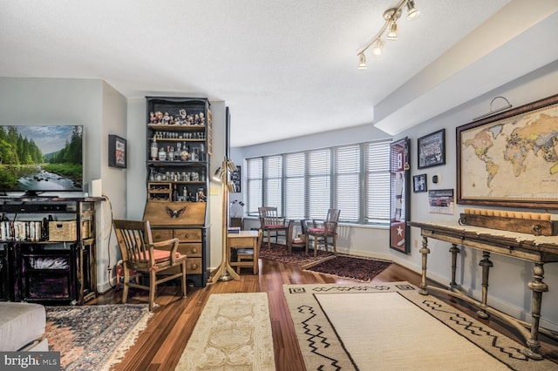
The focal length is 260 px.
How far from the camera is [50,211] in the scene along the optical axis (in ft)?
9.18

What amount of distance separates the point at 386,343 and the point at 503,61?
2511 millimetres

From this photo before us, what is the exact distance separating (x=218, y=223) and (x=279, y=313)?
5.79 ft

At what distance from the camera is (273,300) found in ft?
9.71

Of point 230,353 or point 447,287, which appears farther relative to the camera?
point 447,287

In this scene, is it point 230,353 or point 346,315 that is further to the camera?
point 346,315

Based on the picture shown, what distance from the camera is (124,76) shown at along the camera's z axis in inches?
123

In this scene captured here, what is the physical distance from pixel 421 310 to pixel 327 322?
1037mm

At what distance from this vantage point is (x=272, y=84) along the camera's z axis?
3.36m

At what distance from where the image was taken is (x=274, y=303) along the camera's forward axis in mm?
2885

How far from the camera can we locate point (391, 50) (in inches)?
102

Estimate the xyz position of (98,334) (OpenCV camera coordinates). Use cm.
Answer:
(-152, 126, 223)

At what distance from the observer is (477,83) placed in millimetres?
2617

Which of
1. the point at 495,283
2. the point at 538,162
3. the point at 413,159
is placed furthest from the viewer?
the point at 413,159

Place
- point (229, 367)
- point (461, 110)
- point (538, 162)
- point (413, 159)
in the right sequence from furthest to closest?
point (413, 159), point (461, 110), point (538, 162), point (229, 367)

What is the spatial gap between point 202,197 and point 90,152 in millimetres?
1452

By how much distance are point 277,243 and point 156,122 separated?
13.1 feet

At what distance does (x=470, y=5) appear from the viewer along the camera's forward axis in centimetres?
195

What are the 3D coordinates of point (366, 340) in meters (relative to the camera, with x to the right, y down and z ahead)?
(0.71, 1.25, 2.13)

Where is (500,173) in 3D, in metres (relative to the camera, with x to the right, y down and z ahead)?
(2.24, -0.12, 2.68)

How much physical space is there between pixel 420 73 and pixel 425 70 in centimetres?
8

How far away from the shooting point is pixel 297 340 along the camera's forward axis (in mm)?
2133
